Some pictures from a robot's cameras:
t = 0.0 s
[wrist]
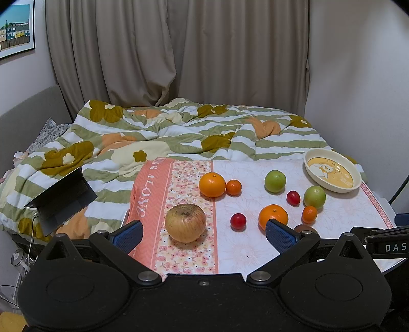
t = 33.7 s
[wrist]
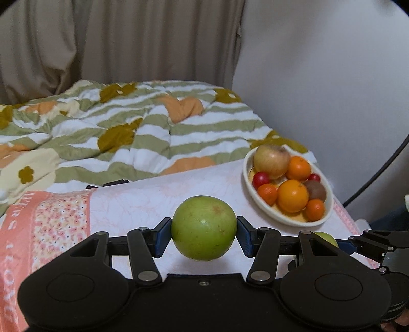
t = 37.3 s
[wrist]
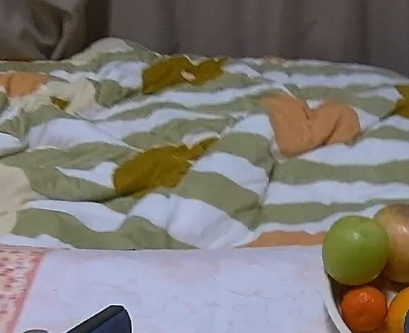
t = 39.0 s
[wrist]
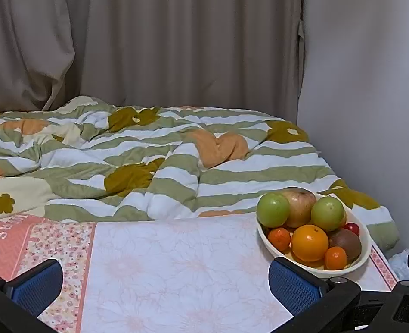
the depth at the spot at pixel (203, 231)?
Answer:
About 52 centimeters
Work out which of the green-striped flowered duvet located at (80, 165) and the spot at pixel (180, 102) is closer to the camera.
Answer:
The green-striped flowered duvet located at (80, 165)
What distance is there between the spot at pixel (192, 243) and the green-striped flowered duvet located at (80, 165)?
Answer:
About 62 centimeters
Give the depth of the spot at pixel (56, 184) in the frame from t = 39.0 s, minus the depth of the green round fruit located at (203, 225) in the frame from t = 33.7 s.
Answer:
74 centimeters
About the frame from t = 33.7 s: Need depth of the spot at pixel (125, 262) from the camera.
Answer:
About 22 centimeters
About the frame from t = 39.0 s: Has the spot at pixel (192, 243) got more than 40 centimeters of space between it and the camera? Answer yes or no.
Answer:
Yes
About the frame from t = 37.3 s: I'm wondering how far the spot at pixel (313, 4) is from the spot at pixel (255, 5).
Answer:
About 18 centimeters
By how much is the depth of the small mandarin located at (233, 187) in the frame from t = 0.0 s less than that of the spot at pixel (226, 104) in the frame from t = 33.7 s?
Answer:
56 centimeters
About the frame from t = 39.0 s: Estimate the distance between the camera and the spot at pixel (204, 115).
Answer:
About 144 centimeters
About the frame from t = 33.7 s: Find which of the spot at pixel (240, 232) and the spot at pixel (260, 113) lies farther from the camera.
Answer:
The spot at pixel (260, 113)
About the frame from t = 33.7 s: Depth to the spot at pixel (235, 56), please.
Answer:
About 116 centimeters
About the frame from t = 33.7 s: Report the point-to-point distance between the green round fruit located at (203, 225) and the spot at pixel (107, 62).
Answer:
About 135 centimeters
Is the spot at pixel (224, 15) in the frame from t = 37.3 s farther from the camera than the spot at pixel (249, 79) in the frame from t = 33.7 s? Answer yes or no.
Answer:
Yes
